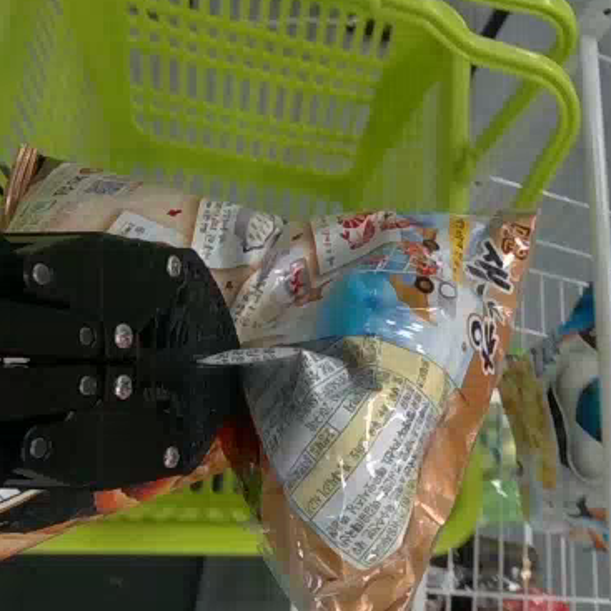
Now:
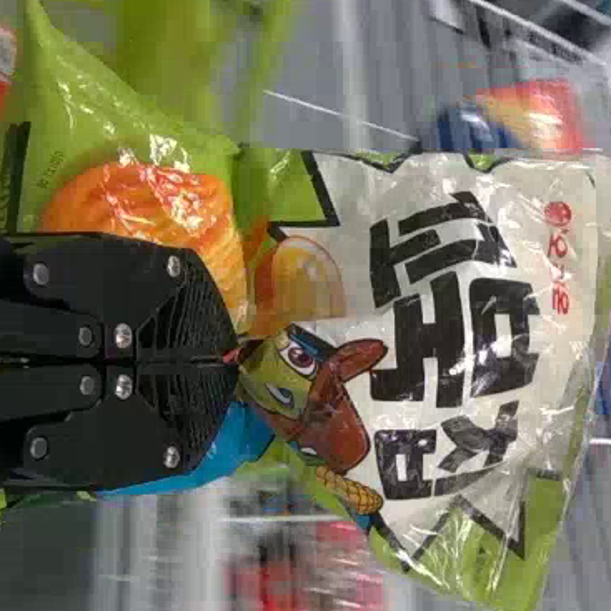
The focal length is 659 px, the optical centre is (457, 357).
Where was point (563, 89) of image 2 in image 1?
out of view
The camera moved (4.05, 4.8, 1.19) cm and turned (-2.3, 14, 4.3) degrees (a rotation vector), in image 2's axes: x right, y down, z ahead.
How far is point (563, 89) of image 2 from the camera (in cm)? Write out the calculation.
Same point in image 1: out of view, so can't triangulate
Depth ≈ 52.6 cm
